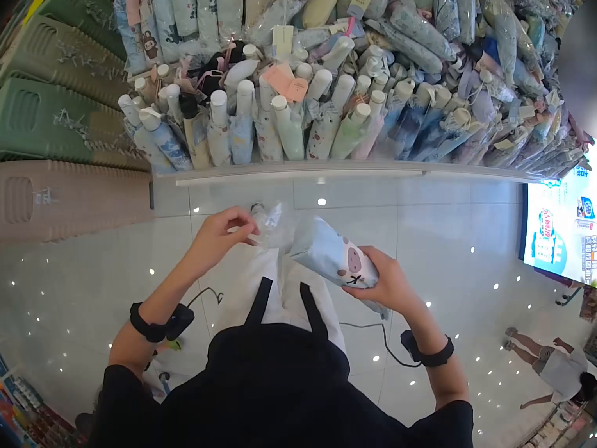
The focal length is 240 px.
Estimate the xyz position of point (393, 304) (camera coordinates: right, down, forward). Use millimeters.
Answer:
(139, 120, 321)

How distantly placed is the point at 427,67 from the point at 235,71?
1.341ft

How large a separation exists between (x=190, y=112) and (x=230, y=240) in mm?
330

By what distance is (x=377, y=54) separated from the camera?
0.388 meters

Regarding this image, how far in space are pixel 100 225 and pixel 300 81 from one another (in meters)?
1.063

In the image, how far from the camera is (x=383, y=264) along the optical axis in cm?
32.7

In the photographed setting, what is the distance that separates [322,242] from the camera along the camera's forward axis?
29.1 cm

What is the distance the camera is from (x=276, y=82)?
0.401 m

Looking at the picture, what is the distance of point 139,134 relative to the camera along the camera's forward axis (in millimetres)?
493

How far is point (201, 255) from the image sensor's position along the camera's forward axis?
0.982 ft

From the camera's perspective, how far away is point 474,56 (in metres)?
0.365

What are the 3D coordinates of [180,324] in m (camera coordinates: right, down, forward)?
(-0.189, 0.159, 0.327)

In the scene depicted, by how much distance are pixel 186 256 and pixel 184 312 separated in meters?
0.103

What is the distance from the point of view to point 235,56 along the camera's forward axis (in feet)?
1.325

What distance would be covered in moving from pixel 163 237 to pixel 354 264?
4.767 ft

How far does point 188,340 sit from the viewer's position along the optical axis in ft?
4.497

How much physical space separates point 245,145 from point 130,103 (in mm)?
317

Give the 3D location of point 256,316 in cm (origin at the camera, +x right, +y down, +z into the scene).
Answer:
(-8.9, 19.3, 47.3)
